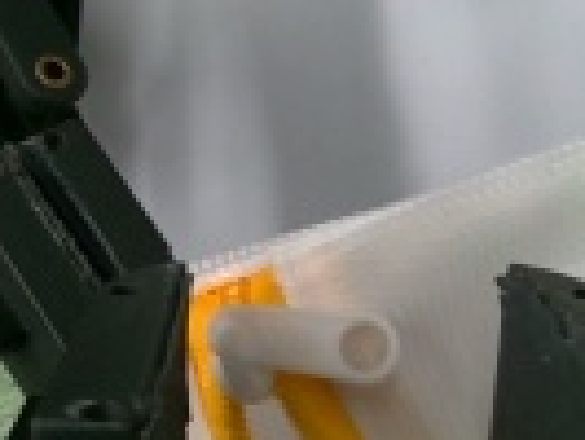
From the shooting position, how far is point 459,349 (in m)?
0.166

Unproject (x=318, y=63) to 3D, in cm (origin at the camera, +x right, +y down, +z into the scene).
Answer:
(0.6, -3.4, 21.2)

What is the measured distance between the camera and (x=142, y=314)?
0.091m

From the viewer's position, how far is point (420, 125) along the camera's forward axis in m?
0.196

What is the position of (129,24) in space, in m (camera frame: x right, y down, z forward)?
(-0.041, -0.048, 0.238)

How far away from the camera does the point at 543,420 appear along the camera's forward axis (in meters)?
0.092

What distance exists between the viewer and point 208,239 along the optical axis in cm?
20.6

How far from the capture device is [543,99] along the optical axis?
0.616ft

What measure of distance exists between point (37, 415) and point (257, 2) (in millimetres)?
168

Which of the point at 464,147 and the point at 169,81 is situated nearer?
the point at 464,147

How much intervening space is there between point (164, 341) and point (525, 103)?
0.121 meters

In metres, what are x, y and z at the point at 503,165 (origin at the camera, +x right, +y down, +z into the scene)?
(0.040, -0.010, 0.186)

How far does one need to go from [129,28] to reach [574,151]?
116 mm

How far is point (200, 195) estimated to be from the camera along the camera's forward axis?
0.211 m

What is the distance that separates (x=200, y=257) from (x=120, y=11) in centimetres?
7.4

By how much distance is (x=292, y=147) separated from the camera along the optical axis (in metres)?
0.207

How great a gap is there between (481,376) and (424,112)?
59mm

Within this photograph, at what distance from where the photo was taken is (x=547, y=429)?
0.091 m
